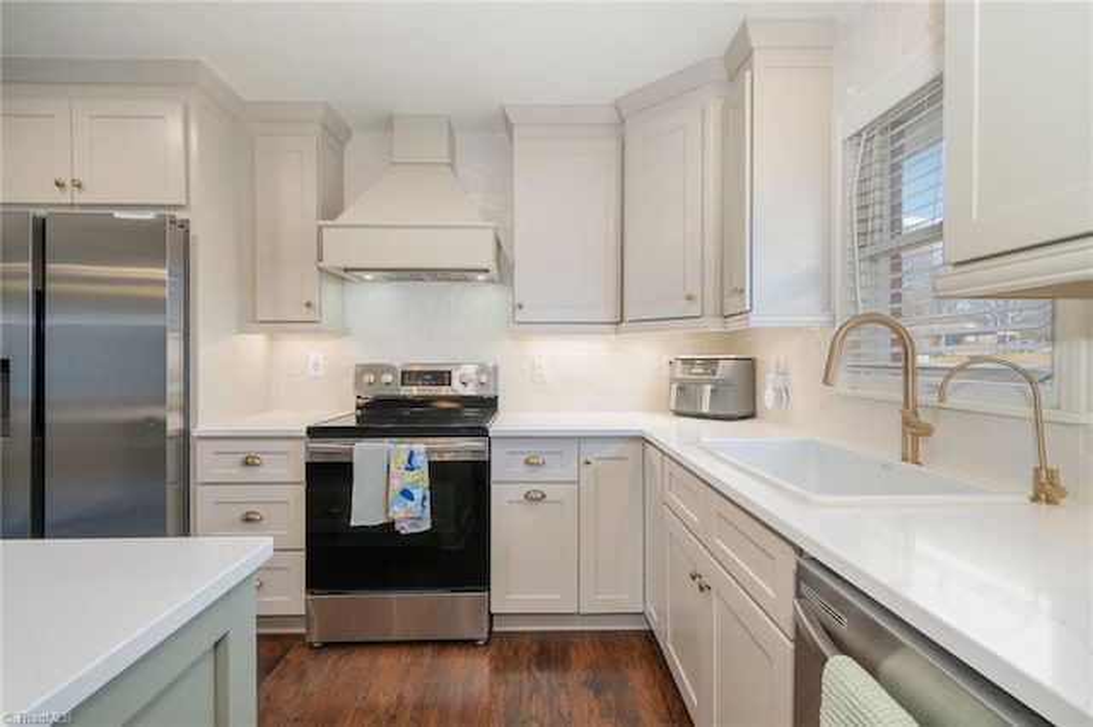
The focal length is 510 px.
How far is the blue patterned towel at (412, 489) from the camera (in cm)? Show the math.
Endpoints: (407, 444), (410, 533)
Actual size ≈ 35.8 cm
Size in pixels = sqrt((410 - 407)^2 + (533 - 444)^2) = 89 px
Distance = focal length * actual size / size in pixels = 510 * 35.8 / 89 = 205.1 cm
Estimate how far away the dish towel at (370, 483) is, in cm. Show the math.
Endpoints: (371, 441), (369, 526)
Actual size ≈ 34.3 cm
Size in pixels = sqrt((371 - 369)^2 + (526 - 441)^2) = 85 px
Distance = focal length * actual size / size in pixels = 510 * 34.3 / 85 = 205.8 cm
